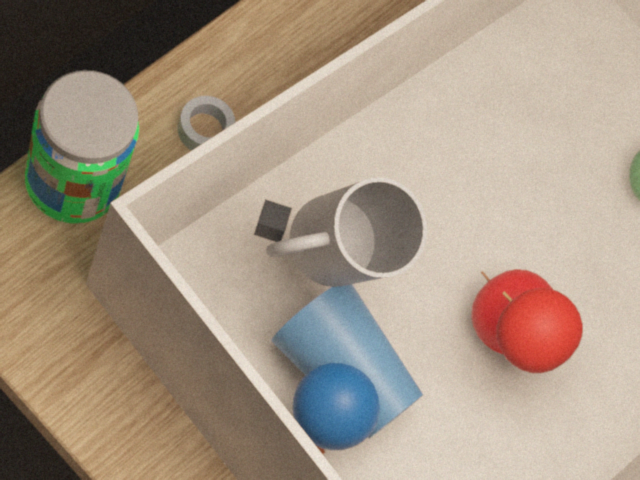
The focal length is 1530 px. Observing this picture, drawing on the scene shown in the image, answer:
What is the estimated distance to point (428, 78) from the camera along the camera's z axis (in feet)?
4.57

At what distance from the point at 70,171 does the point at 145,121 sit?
0.529ft

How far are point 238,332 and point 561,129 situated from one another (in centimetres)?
37.2

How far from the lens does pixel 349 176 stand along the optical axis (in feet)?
4.38

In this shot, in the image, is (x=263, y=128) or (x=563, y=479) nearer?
(x=263, y=128)

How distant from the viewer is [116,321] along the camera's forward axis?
4.038ft

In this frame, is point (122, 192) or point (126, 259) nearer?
point (126, 259)

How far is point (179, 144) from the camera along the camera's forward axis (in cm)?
130.8

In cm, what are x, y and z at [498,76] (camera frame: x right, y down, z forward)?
(16.5, -15.1, 141.1)

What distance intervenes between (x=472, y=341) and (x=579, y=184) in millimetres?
193

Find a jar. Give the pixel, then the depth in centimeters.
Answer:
[81,146], 114.3 centimeters

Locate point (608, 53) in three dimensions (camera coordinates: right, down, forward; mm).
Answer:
(275, -177, 1452)

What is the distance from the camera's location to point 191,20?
7.018ft

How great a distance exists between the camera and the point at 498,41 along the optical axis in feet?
4.68

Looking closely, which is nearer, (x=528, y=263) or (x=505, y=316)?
(x=505, y=316)

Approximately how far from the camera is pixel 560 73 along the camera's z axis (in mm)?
1430

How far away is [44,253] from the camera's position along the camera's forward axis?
1.24 meters

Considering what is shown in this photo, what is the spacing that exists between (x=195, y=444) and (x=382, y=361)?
6.43 inches
